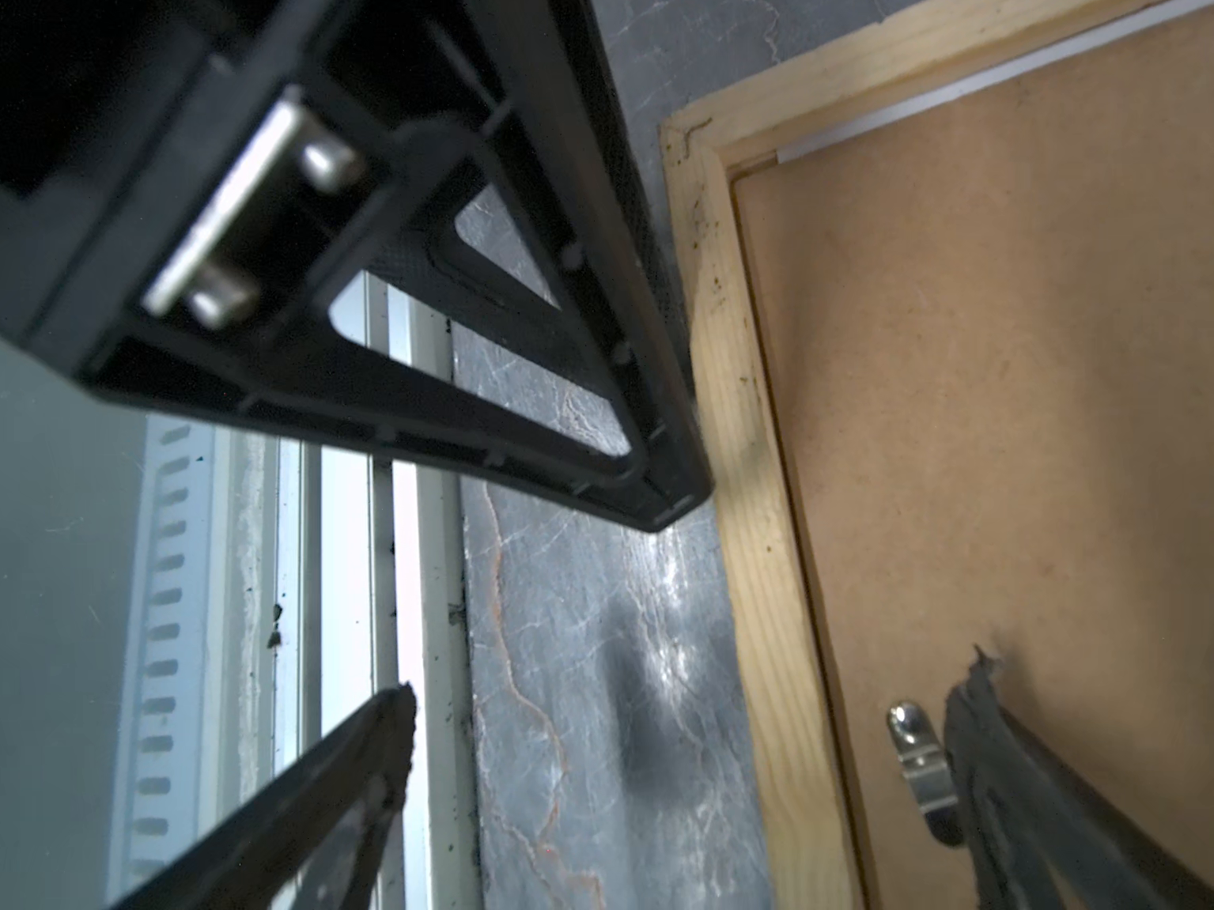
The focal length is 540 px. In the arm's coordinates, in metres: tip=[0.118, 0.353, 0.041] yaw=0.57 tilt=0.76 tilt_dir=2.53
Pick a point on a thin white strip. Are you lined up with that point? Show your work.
Thin white strip: at (1076, 45)
Going straight down, the gripper lands at: (719, 677)
Gap right in the picture ~ 0.084 m
Gap up in the picture ~ 0.124 m
Picture right, in the arm's axes = (cos(yaw), sin(yaw)) = (cos(0.57), sin(0.57)) = (0.842, 0.540)
Picture up, in the arm's axes = (-sin(yaw), cos(yaw)) = (-0.540, 0.842)
Move = gap right * picture right + gap up * picture up = 0.084 * (0.842, 0.540) + 0.124 * (-0.540, 0.842) = (0.004, 0.150) m
Goal = tip + move = (0.118, 0.353) + (0.004, 0.150) = (0.122, 0.503) m
Distance to move = sqrt(0.004**2 + 0.150**2) = 0.150 m
Lined up (within 0.02 m)? 0.150 >= 0.02, so no
